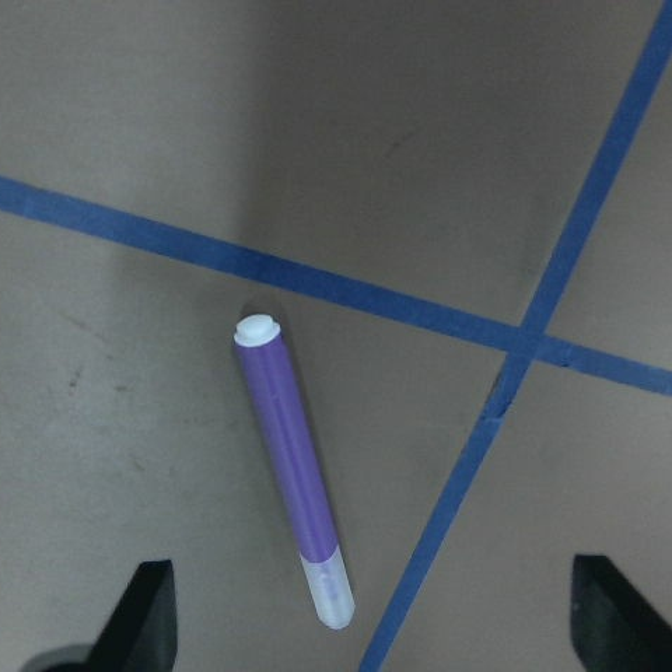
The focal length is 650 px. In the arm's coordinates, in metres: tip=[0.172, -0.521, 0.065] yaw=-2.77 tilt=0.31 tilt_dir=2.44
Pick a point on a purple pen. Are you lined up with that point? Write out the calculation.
Purple pen: pixel (269, 378)
Spot straight below the gripper: (320, 416)
Offset right in the picture ≈ -0.018 m
Offset up in the picture ≈ 0.022 m
Picture right, in the arm's axes = (cos(yaw), sin(yaw)) = (cos(-2.77), sin(-2.77)) = (-0.932, -0.363)
Picture up, in the arm's axes = (-sin(yaw), cos(yaw)) = (0.363, -0.932)
Move = offset right · picture right + offset up · picture up = -0.018 · (-0.932, -0.363) + 0.022 · (0.363, -0.932) = (0.025, -0.014) m
Goal = tip + move = (0.172, -0.521) + (0.025, -0.014) = (0.197, -0.535) m
Distance to move = √(0.025² + (-0.014)²) = 0.029 m
Lined up (within 0.02 m)? 0.029 ≥ 0.02, so no
